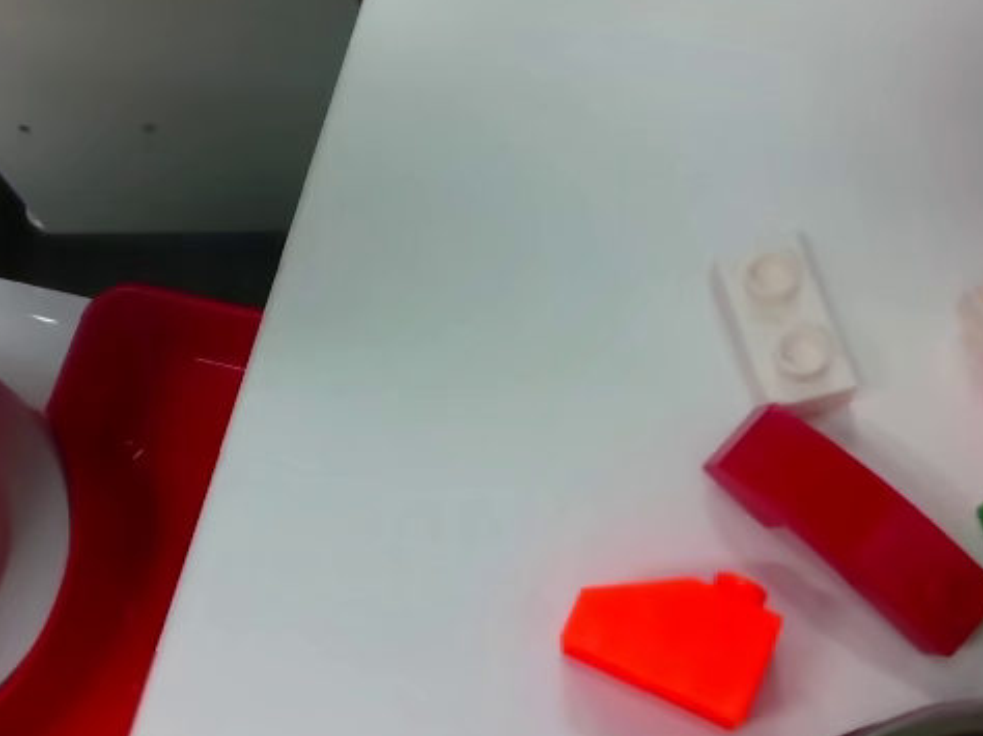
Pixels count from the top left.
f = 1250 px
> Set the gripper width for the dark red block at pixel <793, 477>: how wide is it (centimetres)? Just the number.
1.6
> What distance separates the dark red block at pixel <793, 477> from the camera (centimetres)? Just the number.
21.1
